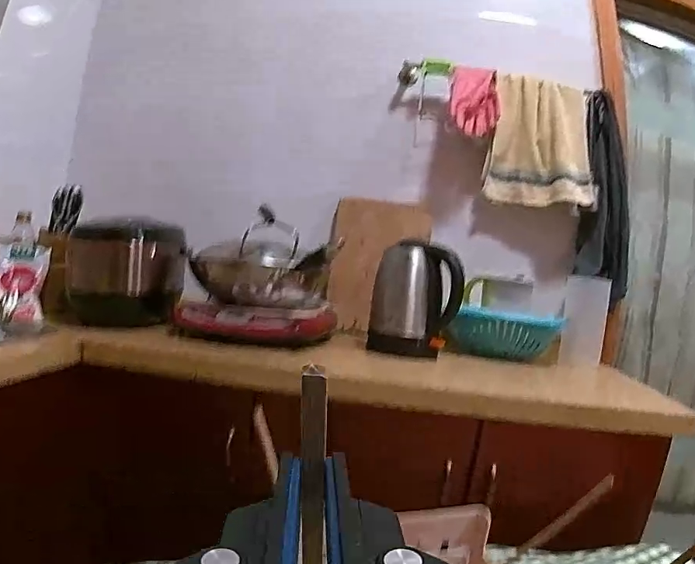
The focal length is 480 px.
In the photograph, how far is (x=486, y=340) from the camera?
39.70 inches

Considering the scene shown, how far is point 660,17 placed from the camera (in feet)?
4.17

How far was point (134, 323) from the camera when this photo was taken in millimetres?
943

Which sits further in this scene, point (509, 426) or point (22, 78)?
point (22, 78)

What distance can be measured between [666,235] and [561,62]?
71.2cm

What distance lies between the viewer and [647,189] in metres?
1.44

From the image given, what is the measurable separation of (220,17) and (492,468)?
1.49m

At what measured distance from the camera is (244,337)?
86.5 centimetres

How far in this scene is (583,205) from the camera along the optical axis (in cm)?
112.4

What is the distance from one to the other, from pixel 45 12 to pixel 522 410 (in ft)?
5.69

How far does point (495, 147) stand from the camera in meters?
1.17

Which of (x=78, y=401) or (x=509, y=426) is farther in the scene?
(x=78, y=401)

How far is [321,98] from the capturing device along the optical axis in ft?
4.33

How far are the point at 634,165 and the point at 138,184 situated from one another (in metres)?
1.67

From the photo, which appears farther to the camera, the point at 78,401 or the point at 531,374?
the point at 531,374

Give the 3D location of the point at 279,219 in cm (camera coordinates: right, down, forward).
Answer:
(-18.9, -17.9, 133.2)

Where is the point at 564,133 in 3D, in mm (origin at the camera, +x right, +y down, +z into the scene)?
(569, -407, 1132)

